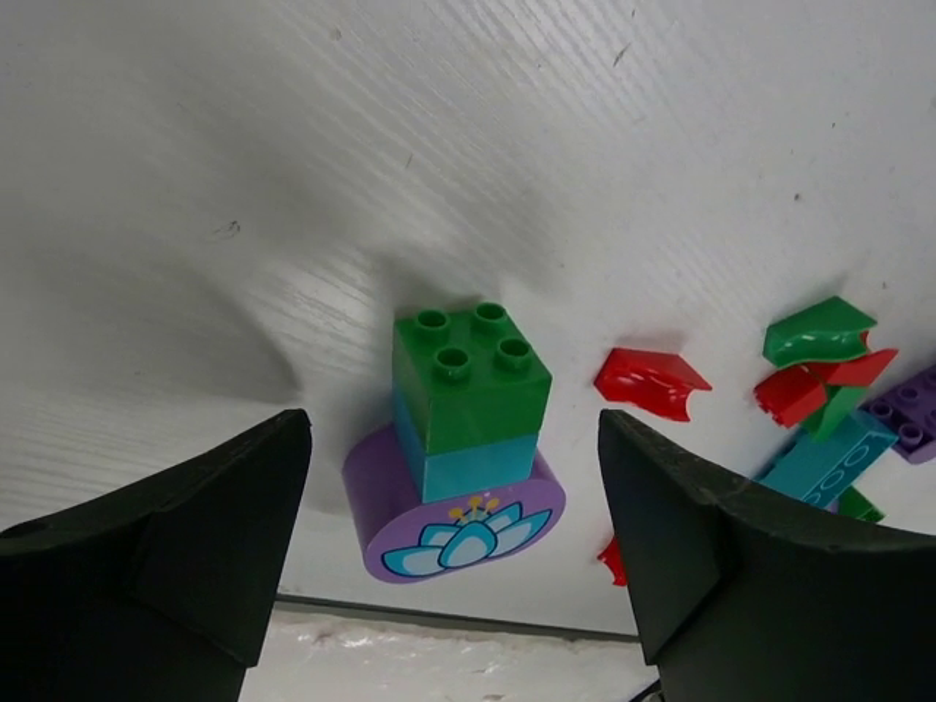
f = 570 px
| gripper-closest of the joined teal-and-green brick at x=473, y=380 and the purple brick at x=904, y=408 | the joined teal-and-green brick |
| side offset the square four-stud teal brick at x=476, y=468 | right 0.007 metres |
